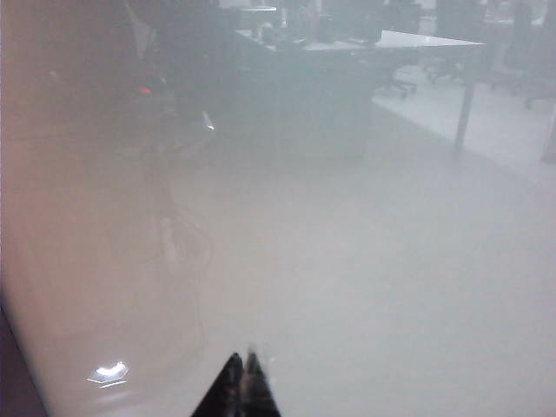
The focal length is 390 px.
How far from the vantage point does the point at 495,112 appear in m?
0.266

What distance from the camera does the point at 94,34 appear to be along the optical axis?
0.713 feet

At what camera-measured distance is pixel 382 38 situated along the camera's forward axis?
23.7 cm

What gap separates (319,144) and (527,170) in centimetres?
15.5

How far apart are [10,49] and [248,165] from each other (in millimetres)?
146

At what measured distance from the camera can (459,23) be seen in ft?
0.782

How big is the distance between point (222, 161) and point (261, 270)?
0.091 metres

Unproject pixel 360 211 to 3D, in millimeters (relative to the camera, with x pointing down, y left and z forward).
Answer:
(3, -56, 286)

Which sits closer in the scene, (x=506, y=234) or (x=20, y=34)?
(x=20, y=34)

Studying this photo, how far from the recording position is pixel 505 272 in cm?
32.4

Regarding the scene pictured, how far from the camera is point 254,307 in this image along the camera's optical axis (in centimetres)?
31.3

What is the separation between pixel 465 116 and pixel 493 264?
130mm

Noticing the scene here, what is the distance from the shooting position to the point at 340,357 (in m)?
0.347

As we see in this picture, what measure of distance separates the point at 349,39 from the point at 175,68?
0.103m

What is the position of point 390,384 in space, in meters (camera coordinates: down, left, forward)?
(0.163, -0.099, 0.366)

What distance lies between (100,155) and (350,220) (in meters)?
0.173

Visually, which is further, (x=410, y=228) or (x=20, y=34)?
(x=410, y=228)

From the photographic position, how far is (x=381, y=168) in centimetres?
27.4

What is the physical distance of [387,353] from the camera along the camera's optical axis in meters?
0.351

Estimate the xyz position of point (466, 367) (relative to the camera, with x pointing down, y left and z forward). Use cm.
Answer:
(15.0, -17.1, 37.0)
